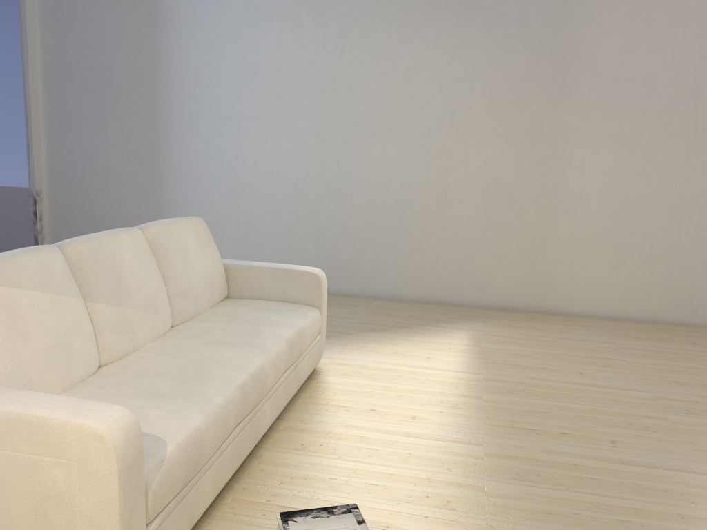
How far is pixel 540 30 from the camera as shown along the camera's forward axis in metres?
4.65

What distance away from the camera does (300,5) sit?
16.3ft

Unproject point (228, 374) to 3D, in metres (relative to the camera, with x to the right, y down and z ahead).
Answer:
(-0.48, 0.42, 2.36)

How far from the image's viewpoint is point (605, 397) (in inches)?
129

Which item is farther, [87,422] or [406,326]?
[406,326]

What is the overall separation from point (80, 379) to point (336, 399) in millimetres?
1293

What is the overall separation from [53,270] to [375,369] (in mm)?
1903

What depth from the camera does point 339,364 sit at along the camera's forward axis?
3.61 m

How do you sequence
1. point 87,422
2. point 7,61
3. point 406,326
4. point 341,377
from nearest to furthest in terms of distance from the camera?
point 87,422 < point 341,377 < point 406,326 < point 7,61

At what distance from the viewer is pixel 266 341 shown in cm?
277

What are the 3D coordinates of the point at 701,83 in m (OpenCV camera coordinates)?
(2.56, -1.34, 4.50)

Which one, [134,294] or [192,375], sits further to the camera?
[134,294]

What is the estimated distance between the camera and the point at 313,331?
3.27 meters

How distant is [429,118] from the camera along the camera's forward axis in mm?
4929

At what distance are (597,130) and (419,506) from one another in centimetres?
354

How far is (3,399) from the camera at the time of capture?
1.58m

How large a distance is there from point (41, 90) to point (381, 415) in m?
4.58

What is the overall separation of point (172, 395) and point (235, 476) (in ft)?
1.49

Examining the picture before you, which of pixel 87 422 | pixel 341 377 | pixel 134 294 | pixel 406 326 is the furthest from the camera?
pixel 406 326

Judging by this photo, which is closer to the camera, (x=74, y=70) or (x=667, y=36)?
(x=667, y=36)

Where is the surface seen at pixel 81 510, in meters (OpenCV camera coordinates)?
(-0.68, 0.62, 1.53)

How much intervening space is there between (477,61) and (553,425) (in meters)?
3.01

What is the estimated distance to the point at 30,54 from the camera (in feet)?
17.7
